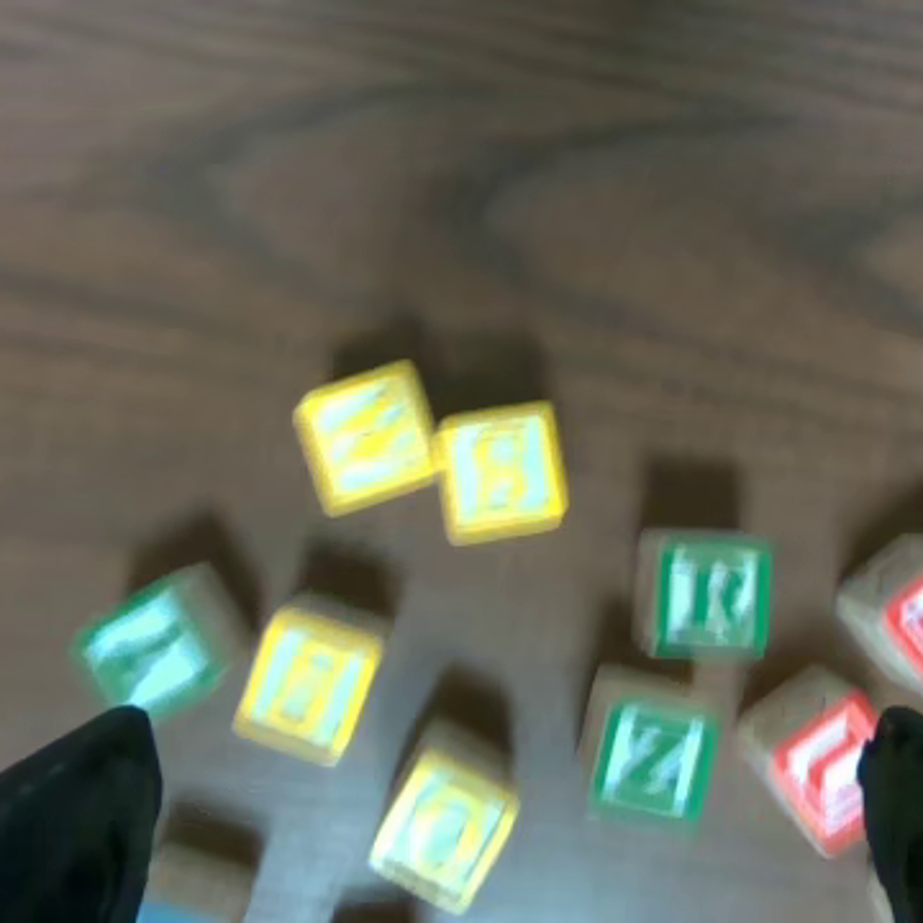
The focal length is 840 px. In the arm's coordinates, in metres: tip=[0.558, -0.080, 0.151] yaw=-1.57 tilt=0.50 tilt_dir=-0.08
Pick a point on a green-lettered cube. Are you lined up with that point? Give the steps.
Green-lettered cube: at (706, 567)
Where the gripper would land: (476, 597)
Offset right in the picture ≈ 0.060 m
Offset up in the picture ≈ 0.012 m
Picture right, in the arm's axes = (cos(yaw), sin(yaw)) = (cos(-1.57), sin(-1.57)) = (0.001, -1.000)
Picture up, in the arm's axes = (-sin(yaw), cos(yaw)) = (1.000, 0.001)
Move = offset right × picture right + offset up × picture up = 0.060 × (0.001, -1.000) + 0.012 × (1.000, 0.001) = (0.012, -0.060) m
Goal = tip + move = (0.558, -0.080) + (0.012, -0.060) = (0.570, -0.140) m
Length of the move = √(0.012² + (-0.060)²) = 0.061 m
Lined up (within 0.02 m)? 0.061 ≥ 0.02, so no
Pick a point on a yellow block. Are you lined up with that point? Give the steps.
Yellow block: at (319, 652)
Where the gripper would land: (476, 597)
Offset right in the picture ≈ -0.040 m
Offset up in the picture ≈ -0.011 m
Picture right, in the arm's axes = (cos(yaw), sin(yaw)) = (cos(-1.57), sin(-1.57)) = (0.001, -1.000)
Picture up, in the arm's axes = (-sin(yaw), cos(yaw)) = (1.000, 0.001)
Move = offset right × picture right + offset up × picture up = -0.040 × (0.001, -1.000) + (-0.011) × (1.000, 0.001) = (-0.011, 0.040) m
Goal = tip + move = (0.558, -0.080) + (-0.011, 0.040) = (0.547, -0.040) m
Length of the move = √((-0.011)² + 0.040²) = 0.041 m
Lined up (within 0.02 m)? 0.041 ≥ 0.02, so no
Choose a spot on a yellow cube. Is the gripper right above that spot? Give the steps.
Yellow cube: at (362, 424)
Where the gripper would land: (476, 597)
Offset right in the picture ≈ -0.030 m
Offset up in the picture ≈ 0.048 m
Picture right, in the arm's axes = (cos(yaw), sin(yaw)) = (cos(-1.57), sin(-1.57)) = (0.001, -1.000)
Picture up, in the arm's axes = (-sin(yaw), cos(yaw)) = (1.000, 0.001)
Move = offset right × picture right + offset up × picture up = -0.030 × (0.001, -1.000) + 0.048 × (1.000, 0.001) = (0.048, 0.030) m
Goal = tip + move = (0.558, -0.080) + (0.048, 0.030) = (0.606, -0.050) m
Length of the move = √(0.048² + 0.030²) = 0.057 m
Lined up (within 0.02 m)? 0.057 ≥ 0.02, so no
